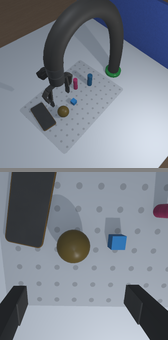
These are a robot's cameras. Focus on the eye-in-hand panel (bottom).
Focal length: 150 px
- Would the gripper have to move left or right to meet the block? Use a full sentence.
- To reach the block, the hand has to go right.
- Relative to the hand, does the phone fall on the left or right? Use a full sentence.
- To center on the phone, the arm must translate left.
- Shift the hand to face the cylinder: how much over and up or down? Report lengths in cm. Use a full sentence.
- The sideways and vertical offset from the gripper's axis to the cylinder is 14.8 cm right and 6.3 cm up.
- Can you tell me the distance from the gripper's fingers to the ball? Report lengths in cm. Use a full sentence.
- The separation between the fingertips and the ball measures 11.3 cm.
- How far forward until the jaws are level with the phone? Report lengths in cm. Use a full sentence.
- Projected onto the approach axis, the distance from the fingertips to the phone comes to 16.0 cm.
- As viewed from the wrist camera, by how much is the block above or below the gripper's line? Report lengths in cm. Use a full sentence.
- In the end effector frame, the vertical misalignment between the approach axis and the block is 1.3 cm up.
